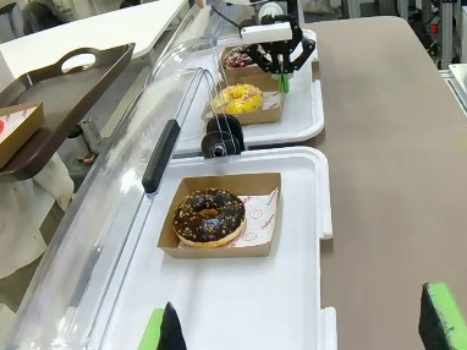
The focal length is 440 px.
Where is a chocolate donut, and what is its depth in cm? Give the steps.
Location: (209, 217)
Edges: (174, 217), (243, 217)
Span in pixels = 243 − 174 = 69 px
Actual span ≈ 9.0 cm
Depth = focal length × actual span / span in pixels = 440 × 9.0 / 69 = 57.4 cm
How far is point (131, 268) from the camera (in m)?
0.54
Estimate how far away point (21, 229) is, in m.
0.68
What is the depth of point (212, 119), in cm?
64.3
